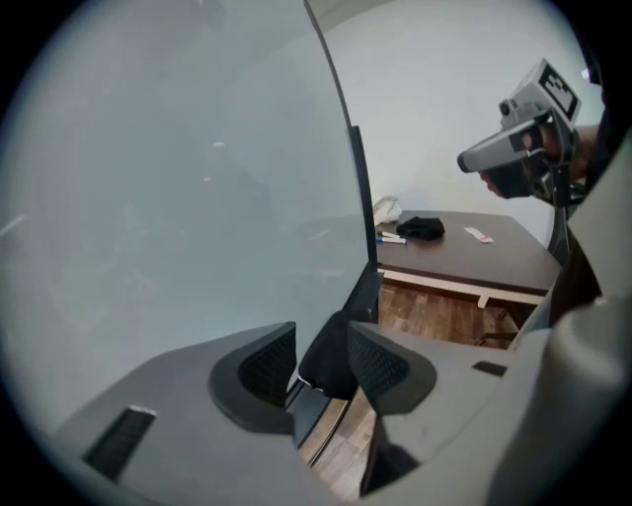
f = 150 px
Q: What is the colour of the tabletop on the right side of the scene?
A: Dark brown
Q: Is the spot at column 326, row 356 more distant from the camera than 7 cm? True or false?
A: True
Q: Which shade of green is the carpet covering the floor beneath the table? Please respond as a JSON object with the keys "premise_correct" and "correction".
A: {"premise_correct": false, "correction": "The floor is not covered in green carpet; it has a brown wood-plank appearance."}
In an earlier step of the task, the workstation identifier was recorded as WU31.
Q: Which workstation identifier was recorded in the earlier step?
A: WU31
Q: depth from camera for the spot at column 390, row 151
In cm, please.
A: Around 93.6 cm.
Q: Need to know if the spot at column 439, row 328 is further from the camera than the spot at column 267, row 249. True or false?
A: True
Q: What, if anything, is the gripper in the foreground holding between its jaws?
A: Nothing; the jaws are open.
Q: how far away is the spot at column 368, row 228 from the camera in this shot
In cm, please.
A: Its depth is about 35.0 cm.
